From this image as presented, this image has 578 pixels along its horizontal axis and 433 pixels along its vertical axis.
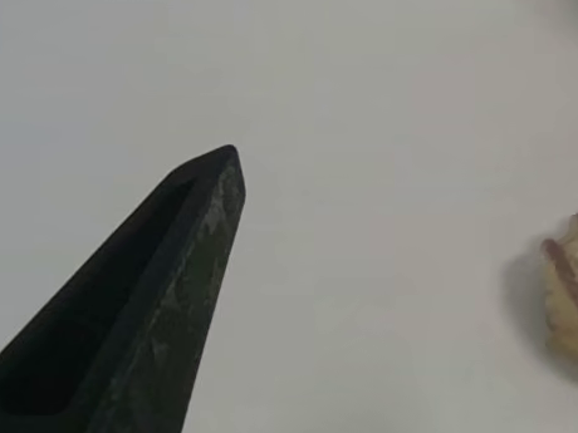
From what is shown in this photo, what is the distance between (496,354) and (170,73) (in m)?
0.23

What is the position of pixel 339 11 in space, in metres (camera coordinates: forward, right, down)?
(0.430, 0.028, -0.108)

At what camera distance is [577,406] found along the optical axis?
0.946 ft

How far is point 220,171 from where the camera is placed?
11.9 cm

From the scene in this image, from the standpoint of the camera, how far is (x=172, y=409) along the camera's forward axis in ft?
0.32

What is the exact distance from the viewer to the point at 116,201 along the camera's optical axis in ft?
1.32

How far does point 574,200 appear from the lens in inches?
13.14

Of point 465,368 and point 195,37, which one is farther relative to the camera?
point 195,37

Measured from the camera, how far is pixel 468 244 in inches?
13.26

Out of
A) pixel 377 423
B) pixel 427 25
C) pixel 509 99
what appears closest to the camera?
pixel 377 423

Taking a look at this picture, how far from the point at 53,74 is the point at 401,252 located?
0.724ft

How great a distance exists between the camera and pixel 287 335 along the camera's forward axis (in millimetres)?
339

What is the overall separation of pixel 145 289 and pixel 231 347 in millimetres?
252

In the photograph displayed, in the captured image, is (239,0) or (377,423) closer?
(377,423)

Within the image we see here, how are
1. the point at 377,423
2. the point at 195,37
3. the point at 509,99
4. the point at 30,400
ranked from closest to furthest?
the point at 30,400 < the point at 377,423 < the point at 509,99 < the point at 195,37

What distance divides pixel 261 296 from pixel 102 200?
0.10 metres

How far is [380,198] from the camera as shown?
361mm

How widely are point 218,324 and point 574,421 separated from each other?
150mm

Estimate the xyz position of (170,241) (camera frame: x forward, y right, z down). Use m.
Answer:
(0.105, -0.014, 0.003)

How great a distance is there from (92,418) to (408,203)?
0.29m

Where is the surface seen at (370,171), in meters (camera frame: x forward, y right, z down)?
(0.371, 0.038, -0.021)

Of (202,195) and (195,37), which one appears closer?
(202,195)

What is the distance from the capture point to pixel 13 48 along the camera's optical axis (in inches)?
18.76
